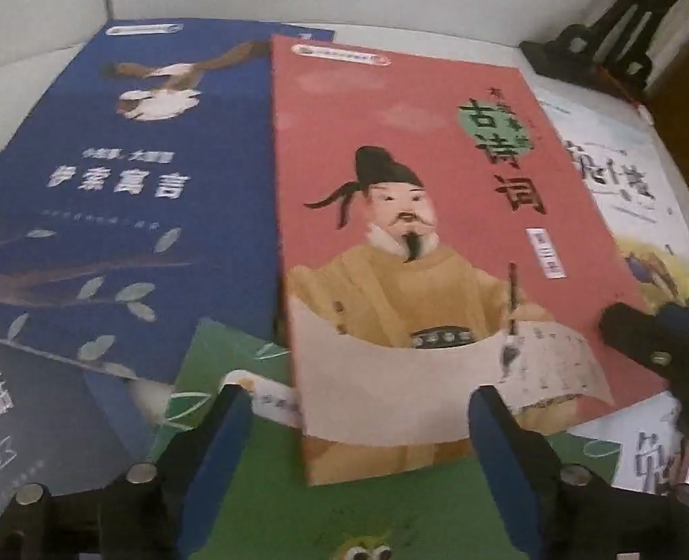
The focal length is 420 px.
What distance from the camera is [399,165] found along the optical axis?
0.562 feet

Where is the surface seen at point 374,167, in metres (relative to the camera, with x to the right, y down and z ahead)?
(0.012, -0.047, 0.167)

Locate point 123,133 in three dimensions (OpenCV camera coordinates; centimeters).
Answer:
(-10.4, -6.9, 16.5)

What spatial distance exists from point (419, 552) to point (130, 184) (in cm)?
17.6

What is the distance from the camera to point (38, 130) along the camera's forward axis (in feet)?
0.529

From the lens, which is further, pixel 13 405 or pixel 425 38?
pixel 425 38

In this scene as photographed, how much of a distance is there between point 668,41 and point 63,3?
52.5cm

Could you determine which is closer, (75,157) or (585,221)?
(75,157)

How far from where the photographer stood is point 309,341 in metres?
0.127

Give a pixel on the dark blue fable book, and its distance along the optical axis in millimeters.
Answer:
(126, 212), 147 millimeters

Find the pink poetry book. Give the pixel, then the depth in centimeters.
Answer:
(448,246), 15.5 centimeters

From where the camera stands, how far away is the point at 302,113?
0.175 metres

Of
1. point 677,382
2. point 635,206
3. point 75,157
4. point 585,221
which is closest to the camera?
point 677,382

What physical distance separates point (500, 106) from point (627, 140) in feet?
0.456

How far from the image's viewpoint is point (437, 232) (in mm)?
157

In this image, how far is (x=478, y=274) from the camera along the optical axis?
151mm

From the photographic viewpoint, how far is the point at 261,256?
147mm

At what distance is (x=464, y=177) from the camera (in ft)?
0.579

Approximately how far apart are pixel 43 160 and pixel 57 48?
5.31 inches
